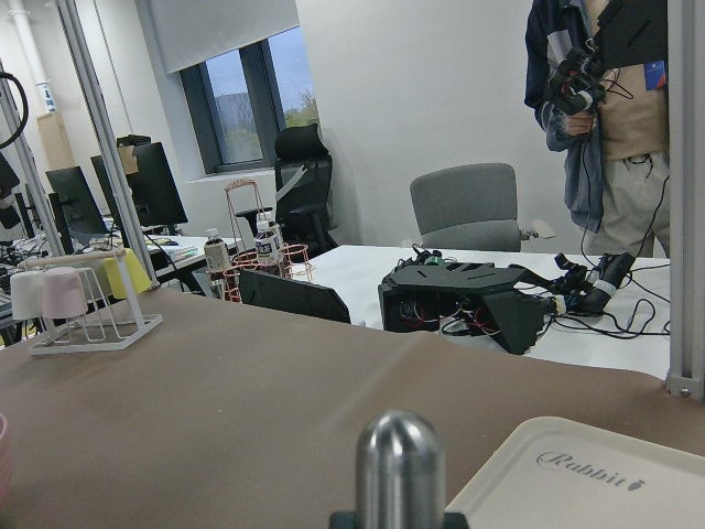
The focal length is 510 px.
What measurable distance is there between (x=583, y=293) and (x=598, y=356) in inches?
6.99

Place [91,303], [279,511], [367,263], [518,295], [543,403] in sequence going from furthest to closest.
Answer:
1. [367,263]
2. [91,303]
3. [518,295]
4. [543,403]
5. [279,511]

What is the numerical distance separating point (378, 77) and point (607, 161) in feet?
5.568

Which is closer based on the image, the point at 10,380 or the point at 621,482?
the point at 621,482

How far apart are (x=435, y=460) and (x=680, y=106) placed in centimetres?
45.7

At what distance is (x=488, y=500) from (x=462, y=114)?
2.398 meters

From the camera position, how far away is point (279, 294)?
3.452ft

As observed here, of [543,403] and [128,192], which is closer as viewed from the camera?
[543,403]

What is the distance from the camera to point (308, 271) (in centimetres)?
150.5

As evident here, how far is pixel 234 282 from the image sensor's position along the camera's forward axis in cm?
130.5

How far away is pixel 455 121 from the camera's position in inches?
103.51

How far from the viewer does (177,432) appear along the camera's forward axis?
0.637 metres

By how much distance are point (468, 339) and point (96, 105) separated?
97.9cm

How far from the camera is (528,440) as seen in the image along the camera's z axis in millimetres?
498

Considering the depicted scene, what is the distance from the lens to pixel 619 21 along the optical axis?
0.964 metres

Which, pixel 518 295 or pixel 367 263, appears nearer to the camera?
pixel 518 295

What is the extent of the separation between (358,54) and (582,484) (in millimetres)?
2787

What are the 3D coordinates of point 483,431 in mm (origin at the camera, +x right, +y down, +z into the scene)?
(135, 176, 530)

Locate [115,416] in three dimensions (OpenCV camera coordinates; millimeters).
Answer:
(-332, 213, 708)

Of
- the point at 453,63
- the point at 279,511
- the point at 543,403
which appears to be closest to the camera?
the point at 279,511

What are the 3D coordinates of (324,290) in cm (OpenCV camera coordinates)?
(-5.3, 5.0, 92.4)

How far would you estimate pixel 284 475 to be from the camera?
0.523 meters

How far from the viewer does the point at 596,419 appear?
51.7 centimetres
